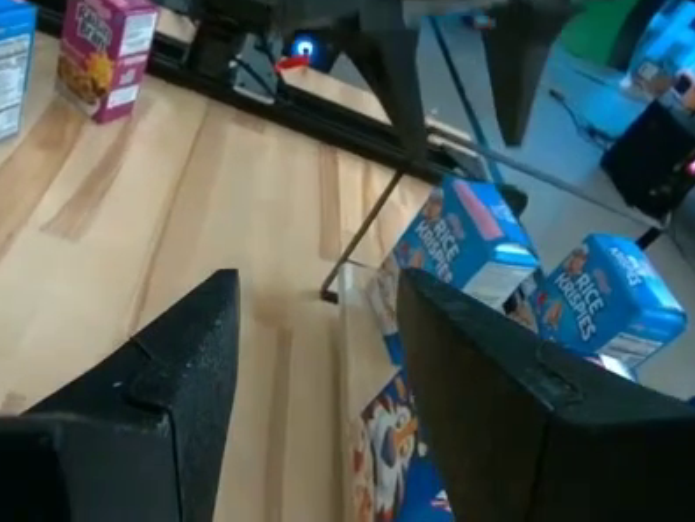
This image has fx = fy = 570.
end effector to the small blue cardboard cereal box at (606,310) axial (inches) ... 9.0
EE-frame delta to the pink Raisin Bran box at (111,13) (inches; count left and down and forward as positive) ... [6.0, -1.4, 16.4]
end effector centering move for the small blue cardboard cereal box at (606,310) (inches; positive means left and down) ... [-8.1, 5.5]
